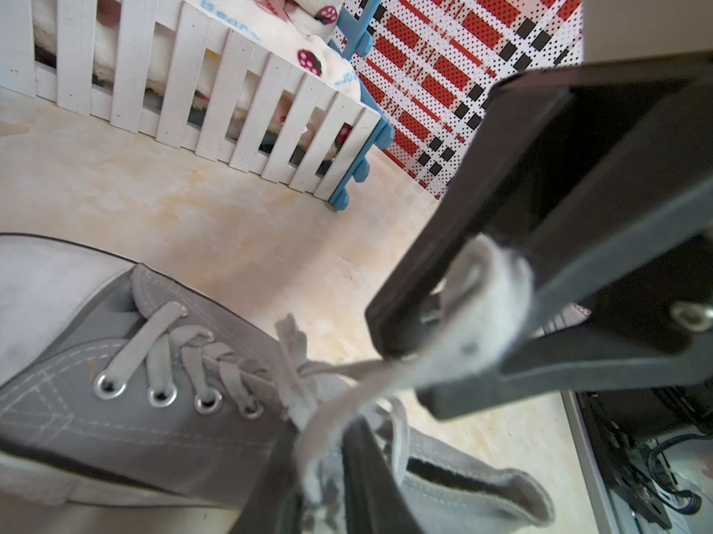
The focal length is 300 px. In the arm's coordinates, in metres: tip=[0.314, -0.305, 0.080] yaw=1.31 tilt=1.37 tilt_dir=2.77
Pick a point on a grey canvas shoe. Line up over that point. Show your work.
Grey canvas shoe: pixel (81, 382)
Where the gripper would land: (248, 495)
Error right in the image ≈ -0.073 m
Error up in the image ≈ 0.010 m
Image right, in the arm's axes = (cos(yaw), sin(yaw)) = (cos(1.31), sin(1.31)) = (0.258, 0.966)
Image up, in the arm's axes = (-sin(yaw), cos(yaw)) = (-0.966, 0.258)
Move = error right * image right + error up * image up = -0.073 * (0.258, 0.966) + 0.010 * (-0.966, 0.258) = (-0.028, -0.068) m
Target = tip + move = (0.314, -0.305) + (-0.028, -0.068) = (0.286, -0.373) m
Length of the move = sqrt((-0.028)^2 + (-0.068)^2) = 0.074 m
Already lined up (within 0.02 m)? 0.074 >= 0.02, so no
